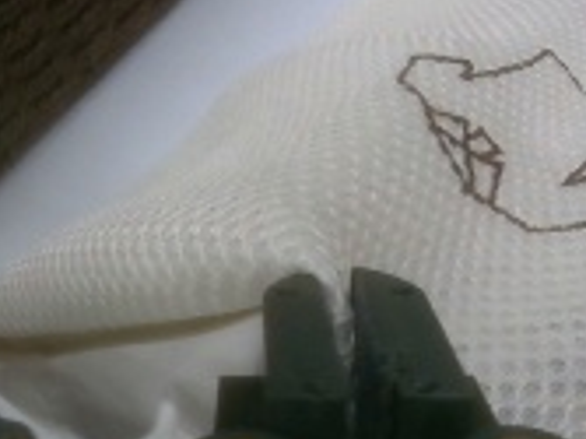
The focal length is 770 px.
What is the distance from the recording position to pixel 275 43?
34.1 centimetres

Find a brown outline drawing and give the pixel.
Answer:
[517, 138]

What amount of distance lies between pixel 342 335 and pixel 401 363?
0.062 feet

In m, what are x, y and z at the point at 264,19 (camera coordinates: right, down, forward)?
(-0.013, -0.089, 0.351)

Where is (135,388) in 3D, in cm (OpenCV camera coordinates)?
(-3.2, 3.4, 15.0)

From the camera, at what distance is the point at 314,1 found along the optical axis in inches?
13.95

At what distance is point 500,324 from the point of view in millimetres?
147

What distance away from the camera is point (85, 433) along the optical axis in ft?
0.546

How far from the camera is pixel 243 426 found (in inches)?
3.19

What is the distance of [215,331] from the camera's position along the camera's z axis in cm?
13.6

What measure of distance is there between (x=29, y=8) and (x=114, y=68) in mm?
58

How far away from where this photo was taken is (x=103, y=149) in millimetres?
316

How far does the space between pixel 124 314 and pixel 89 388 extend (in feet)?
0.078

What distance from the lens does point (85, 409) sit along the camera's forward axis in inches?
6.46
